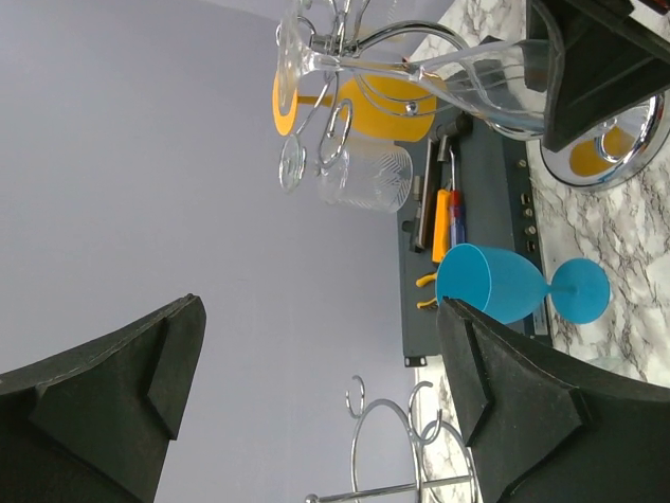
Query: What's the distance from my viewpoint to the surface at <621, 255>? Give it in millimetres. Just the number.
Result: 424
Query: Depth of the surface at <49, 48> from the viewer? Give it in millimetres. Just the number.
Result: 688
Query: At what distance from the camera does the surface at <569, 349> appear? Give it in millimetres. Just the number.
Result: 471
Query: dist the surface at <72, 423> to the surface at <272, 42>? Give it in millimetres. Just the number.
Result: 890
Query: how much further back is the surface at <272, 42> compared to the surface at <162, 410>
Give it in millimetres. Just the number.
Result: 722
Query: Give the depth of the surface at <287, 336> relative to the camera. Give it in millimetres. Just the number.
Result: 713
